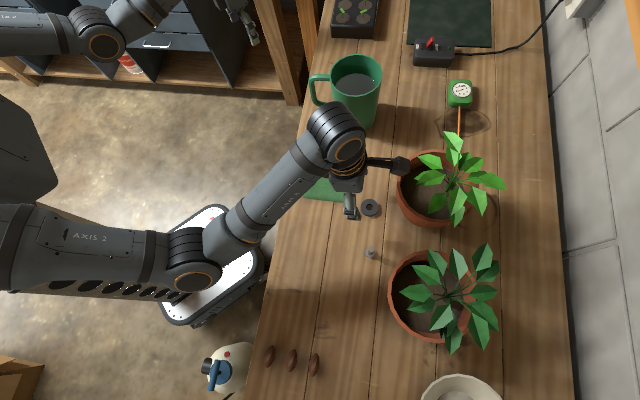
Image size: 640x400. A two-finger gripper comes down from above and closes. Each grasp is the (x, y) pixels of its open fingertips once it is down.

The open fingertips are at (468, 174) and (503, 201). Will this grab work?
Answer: Yes

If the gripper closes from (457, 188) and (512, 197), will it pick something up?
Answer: No

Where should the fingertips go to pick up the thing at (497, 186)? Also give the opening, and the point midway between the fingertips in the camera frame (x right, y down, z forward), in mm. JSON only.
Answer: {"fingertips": [[467, 183], [504, 191]], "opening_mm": 60, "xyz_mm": [284, -22, 543]}

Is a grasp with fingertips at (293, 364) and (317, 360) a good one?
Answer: No

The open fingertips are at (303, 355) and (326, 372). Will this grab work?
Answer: Yes

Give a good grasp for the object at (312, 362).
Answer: [[304, 365], [325, 361]]

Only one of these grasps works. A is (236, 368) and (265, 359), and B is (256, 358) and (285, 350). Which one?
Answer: B

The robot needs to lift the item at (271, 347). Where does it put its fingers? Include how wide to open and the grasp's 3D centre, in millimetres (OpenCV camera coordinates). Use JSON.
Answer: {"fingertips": [[260, 358], [281, 352]], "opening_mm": 44, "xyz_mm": [-98, 310, 632]}

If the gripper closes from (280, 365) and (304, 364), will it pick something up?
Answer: Yes

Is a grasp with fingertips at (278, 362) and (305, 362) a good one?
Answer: Yes

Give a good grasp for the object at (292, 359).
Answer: [[281, 359], [303, 358]]

